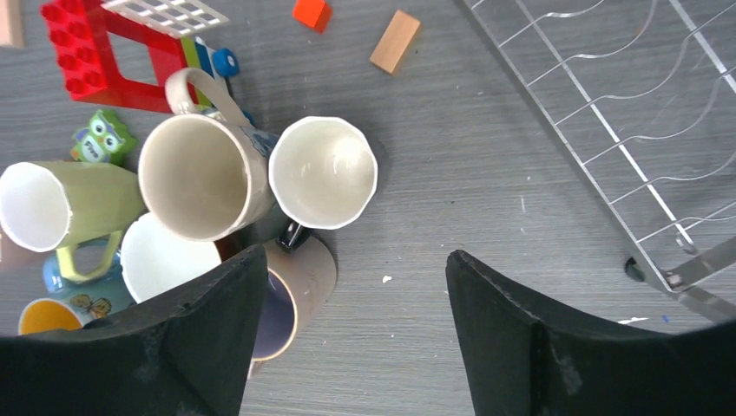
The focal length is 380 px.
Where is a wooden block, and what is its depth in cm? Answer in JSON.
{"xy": [402, 30], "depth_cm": 33.2}
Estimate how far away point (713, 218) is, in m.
0.325
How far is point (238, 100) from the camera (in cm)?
40.1
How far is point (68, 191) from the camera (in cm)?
32.9
